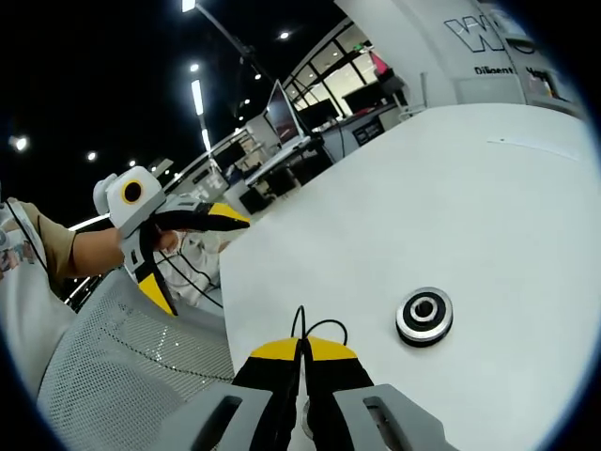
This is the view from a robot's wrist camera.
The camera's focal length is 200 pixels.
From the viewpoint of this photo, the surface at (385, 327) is 0.135 meters away.
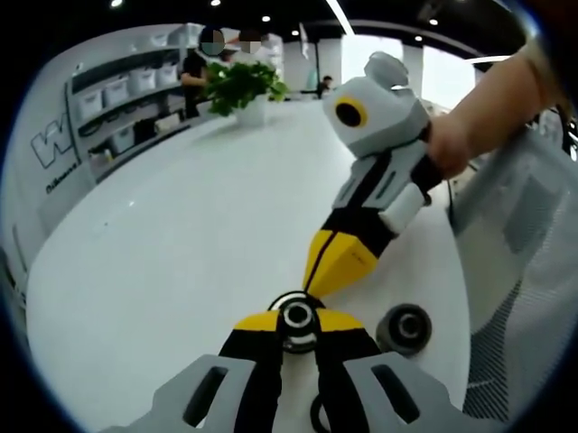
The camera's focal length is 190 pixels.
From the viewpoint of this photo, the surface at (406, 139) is 0.114 meters away.
